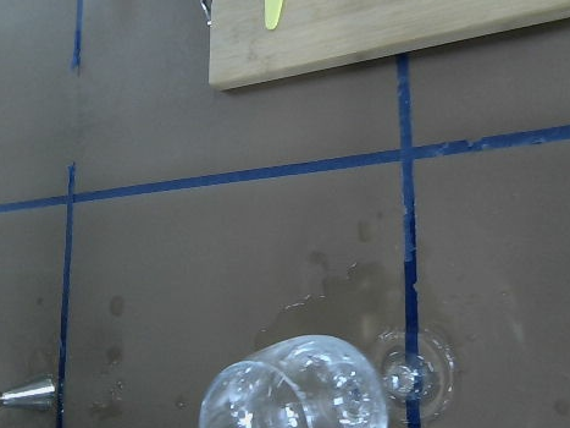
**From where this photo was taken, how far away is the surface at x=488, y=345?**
Around 38.7 cm.

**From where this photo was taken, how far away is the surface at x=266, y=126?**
Around 51.7 cm.

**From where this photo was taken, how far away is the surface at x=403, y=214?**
Around 43.4 cm.

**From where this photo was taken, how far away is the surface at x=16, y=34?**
Around 75.2 cm.

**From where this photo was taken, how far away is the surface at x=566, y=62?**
Around 38.2 cm.

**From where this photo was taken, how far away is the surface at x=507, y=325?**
Around 38.2 cm.

